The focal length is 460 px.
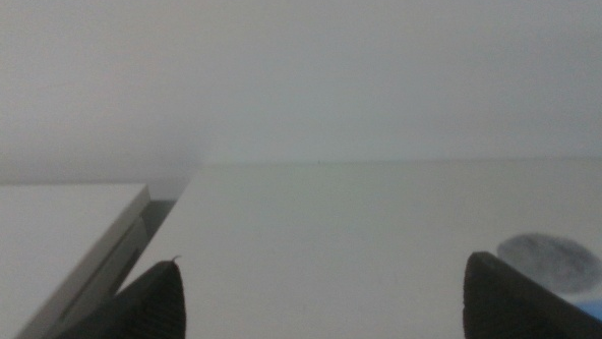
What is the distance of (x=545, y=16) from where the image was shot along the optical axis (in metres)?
0.553

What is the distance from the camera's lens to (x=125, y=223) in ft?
1.838

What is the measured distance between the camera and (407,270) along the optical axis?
0.422 metres

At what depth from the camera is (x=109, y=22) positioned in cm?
59.9

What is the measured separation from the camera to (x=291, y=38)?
1.927 ft

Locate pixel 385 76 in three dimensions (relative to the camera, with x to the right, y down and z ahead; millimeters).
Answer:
(110, -120, 597)

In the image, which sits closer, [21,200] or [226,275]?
[226,275]

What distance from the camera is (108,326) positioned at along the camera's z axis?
8.5 cm

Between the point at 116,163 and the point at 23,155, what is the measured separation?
0.135 meters

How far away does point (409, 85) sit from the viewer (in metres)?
0.599

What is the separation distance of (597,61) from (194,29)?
51.0cm

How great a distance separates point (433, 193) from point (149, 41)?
40.9 cm

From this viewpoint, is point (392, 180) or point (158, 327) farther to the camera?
point (392, 180)

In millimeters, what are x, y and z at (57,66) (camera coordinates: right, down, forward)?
(-324, -137, 627)

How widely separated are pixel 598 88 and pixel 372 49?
0.297m

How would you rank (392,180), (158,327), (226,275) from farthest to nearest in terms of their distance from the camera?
(392,180) → (226,275) → (158,327)

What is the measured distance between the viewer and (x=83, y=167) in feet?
2.274

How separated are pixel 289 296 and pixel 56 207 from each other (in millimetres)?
349

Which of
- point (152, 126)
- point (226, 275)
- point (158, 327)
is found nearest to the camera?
point (158, 327)

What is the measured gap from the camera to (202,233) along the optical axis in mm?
503

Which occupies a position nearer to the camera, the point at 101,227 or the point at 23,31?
the point at 101,227

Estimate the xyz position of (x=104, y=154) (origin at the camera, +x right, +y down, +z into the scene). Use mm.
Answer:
(-286, -22, 681)

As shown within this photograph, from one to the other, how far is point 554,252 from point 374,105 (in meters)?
0.285
